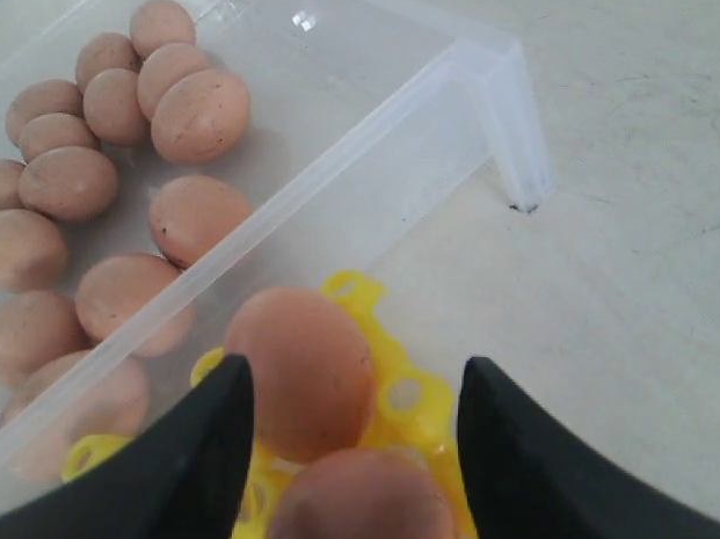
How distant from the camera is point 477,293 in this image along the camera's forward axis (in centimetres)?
21.7

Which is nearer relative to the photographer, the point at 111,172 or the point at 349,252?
the point at 349,252

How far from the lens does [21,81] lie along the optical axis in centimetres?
39.1

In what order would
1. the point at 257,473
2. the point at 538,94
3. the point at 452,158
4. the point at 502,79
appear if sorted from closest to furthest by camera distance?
1. the point at 257,473
2. the point at 502,79
3. the point at 452,158
4. the point at 538,94

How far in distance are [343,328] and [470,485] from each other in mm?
61

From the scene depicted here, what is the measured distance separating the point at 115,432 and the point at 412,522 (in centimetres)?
13.4

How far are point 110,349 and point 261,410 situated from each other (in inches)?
2.64

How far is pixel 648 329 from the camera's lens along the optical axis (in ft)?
0.609

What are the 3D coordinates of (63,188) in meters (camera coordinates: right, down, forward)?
(-0.159, -0.044, 0.307)

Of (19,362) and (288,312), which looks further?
(19,362)

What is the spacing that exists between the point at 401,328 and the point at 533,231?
2.53 inches

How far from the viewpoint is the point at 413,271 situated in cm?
23.4

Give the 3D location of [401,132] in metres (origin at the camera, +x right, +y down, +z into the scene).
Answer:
(0.015, -0.048, 0.198)

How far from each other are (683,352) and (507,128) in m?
0.091

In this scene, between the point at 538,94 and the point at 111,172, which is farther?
the point at 111,172

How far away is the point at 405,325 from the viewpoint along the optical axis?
22.2 cm

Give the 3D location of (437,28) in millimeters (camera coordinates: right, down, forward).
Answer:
(28, -87, 204)

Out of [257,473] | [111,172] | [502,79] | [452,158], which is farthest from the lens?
[111,172]

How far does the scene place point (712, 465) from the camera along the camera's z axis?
15.9cm

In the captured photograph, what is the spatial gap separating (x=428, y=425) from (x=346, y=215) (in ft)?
0.288

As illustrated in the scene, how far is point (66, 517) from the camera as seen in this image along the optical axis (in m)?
0.065

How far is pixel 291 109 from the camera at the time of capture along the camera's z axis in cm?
33.5

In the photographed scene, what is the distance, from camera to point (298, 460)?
150 mm
